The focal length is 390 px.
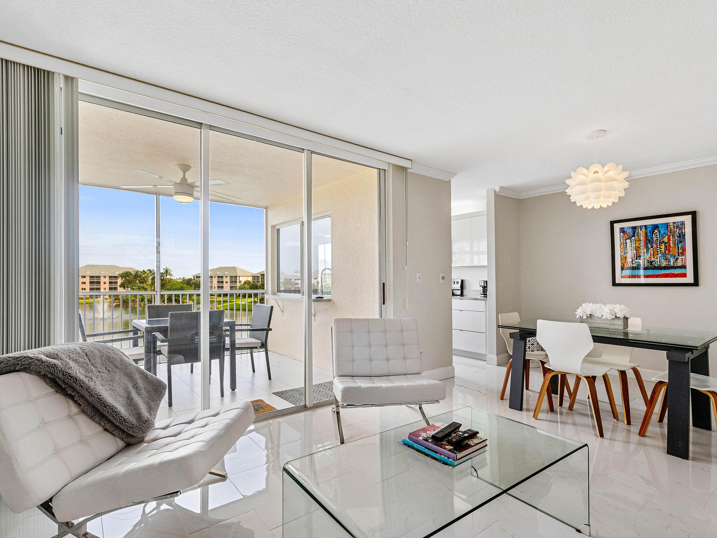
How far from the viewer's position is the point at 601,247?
15.5 feet

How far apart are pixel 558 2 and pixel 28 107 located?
2853 millimetres

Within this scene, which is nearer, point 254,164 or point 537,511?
point 537,511

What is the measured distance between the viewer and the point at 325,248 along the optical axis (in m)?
3.68

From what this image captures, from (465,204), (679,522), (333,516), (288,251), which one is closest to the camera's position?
(333,516)

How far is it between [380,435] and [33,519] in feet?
5.79

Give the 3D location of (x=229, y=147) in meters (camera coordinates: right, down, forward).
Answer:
(-1.03, -0.97, 3.17)

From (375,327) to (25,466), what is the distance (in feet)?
7.85

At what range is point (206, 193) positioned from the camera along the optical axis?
9.88 ft

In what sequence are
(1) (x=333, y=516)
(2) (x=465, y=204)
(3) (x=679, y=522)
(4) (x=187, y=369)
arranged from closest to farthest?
(1) (x=333, y=516) → (3) (x=679, y=522) → (4) (x=187, y=369) → (2) (x=465, y=204)

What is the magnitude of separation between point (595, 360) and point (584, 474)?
1.65m

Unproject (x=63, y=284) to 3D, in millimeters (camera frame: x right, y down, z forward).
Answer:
(-1738, 90, 2363)

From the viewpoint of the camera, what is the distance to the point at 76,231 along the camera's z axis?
245cm

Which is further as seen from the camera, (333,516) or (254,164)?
(254,164)

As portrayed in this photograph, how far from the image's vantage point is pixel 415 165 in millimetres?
4349

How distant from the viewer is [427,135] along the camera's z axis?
137 inches

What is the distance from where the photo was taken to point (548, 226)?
5.26m

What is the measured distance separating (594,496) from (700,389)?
1241 millimetres

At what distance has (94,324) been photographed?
8.39 feet

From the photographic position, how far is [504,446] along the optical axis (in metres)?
1.94

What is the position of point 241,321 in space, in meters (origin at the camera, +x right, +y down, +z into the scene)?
(-0.95, 0.43, 3.22)

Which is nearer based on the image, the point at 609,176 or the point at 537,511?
the point at 537,511

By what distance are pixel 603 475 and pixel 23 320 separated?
3409 mm
